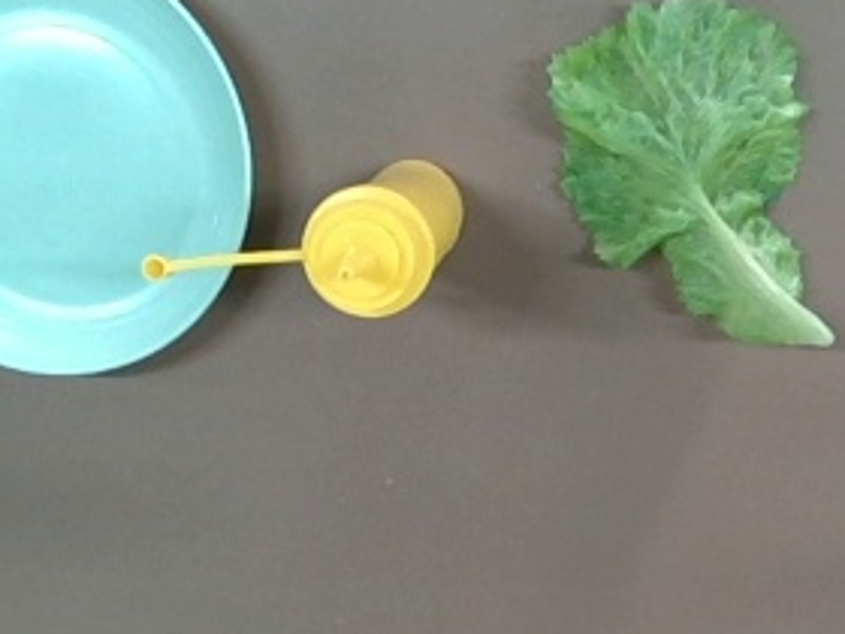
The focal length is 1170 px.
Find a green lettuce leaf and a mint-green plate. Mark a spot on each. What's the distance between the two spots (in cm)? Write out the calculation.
Green lettuce leaf: pixel (680, 107), depth ≈ 51.9 cm
Mint-green plate: pixel (34, 128), depth ≈ 54.5 cm
Difference across the image ≈ 29.9 cm
Depth difference = 54.5 − 51.9 = 2.6 cm
Distance = √(difference across the image² + depth difference²) = √(29.9² + 2.6²) = 30.0 cm
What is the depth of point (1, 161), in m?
0.549
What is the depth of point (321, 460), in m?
0.591
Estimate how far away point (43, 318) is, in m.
0.564
